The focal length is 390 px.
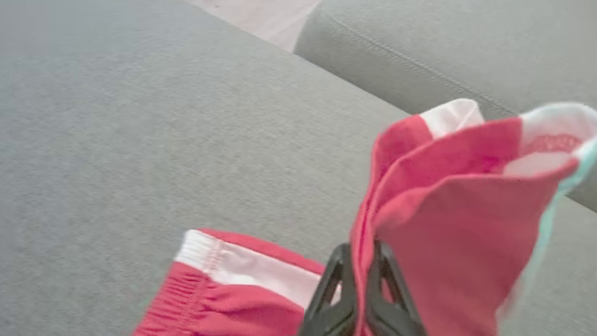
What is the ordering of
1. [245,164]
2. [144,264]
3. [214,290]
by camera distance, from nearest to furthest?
[214,290], [144,264], [245,164]

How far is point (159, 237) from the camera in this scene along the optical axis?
0.265 m

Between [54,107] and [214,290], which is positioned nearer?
[214,290]

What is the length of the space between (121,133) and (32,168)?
0.061 m

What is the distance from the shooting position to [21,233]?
264 mm

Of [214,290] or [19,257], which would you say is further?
[19,257]

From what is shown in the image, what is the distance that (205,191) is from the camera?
29.0 centimetres

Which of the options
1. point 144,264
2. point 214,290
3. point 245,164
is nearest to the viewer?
point 214,290

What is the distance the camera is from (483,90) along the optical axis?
48.4 cm

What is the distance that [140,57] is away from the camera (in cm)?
39.0

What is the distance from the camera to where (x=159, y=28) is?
42.9 centimetres

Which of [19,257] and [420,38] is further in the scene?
[420,38]

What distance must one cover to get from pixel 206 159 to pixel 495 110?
365 mm

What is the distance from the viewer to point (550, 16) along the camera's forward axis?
0.574m

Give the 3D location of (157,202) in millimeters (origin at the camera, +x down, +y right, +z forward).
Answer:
(24, -95, 282)

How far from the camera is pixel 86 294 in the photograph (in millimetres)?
241

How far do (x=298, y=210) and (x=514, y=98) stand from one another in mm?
353

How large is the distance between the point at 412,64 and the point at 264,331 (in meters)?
0.433

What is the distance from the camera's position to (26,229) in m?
0.265

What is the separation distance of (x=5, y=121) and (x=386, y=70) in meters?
0.408

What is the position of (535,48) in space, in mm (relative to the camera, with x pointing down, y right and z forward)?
(-169, 330, 516)

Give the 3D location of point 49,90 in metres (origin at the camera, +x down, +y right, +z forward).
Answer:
(-0.062, -0.200, 0.348)

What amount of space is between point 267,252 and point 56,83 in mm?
261
